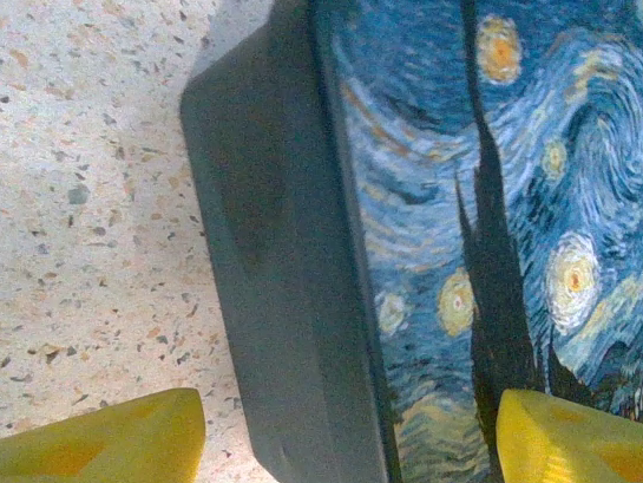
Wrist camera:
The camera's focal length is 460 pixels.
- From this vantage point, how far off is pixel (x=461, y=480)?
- 8.4 centimetres.
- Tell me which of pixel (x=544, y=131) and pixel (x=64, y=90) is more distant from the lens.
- Pixel (x=64, y=90).
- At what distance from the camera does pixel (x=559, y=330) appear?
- 10.0 centimetres.
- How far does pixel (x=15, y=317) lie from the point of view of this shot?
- 10.9 centimetres.
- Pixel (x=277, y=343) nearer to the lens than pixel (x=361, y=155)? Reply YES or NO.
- NO.
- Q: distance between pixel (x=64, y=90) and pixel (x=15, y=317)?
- 5.5 centimetres.
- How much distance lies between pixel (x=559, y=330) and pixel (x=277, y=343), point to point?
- 6.3 centimetres.
